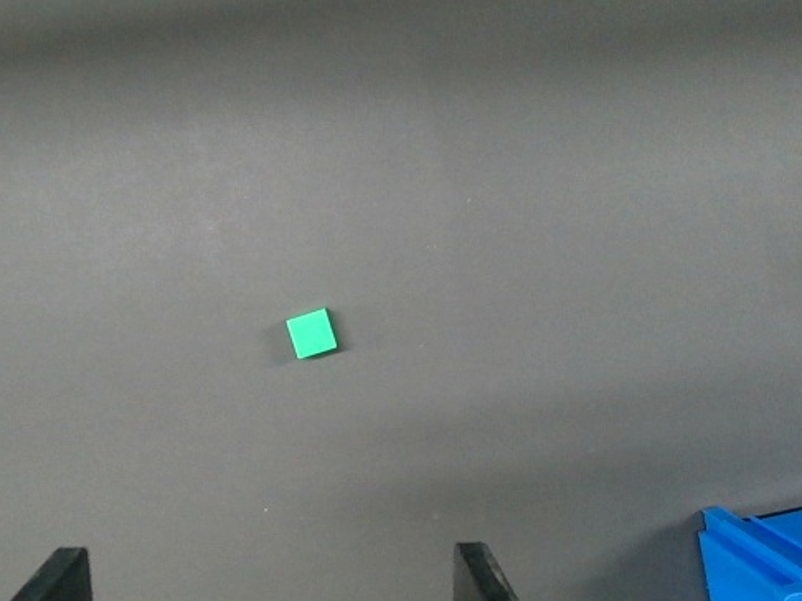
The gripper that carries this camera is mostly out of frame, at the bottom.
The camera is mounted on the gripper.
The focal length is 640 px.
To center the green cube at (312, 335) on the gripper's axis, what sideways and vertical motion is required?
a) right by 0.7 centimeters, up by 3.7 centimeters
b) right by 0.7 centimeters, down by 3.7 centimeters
a

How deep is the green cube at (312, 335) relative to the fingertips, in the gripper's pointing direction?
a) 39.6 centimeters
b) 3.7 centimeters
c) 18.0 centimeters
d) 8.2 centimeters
a

